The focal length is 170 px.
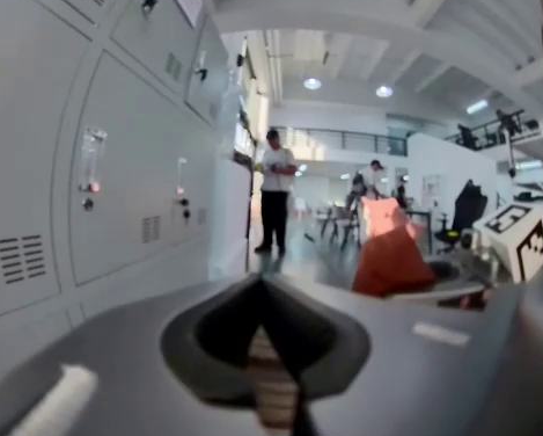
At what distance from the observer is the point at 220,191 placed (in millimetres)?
784

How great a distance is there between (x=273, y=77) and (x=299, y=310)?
685.6cm

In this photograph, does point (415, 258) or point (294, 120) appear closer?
point (415, 258)

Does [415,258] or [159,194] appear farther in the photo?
[159,194]

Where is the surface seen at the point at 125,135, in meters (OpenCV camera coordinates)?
(-0.293, -0.157, 0.256)

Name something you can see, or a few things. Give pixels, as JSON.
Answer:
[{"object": "lockers", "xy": [37, 169]}]

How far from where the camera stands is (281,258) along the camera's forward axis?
2522mm

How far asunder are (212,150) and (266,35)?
506.7cm

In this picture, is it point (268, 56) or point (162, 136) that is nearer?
point (162, 136)

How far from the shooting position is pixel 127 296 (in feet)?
1.045

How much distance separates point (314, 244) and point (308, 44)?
5.294 metres

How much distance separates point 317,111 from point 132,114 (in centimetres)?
676.0

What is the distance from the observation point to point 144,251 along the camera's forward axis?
369 millimetres

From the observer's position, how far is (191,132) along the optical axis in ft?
1.645

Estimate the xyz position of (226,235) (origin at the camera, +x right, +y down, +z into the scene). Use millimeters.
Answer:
(-218, 90, 836)

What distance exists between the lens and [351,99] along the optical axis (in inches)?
209.61

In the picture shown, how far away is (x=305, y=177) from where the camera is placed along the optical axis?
565.2cm

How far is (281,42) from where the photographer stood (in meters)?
3.405
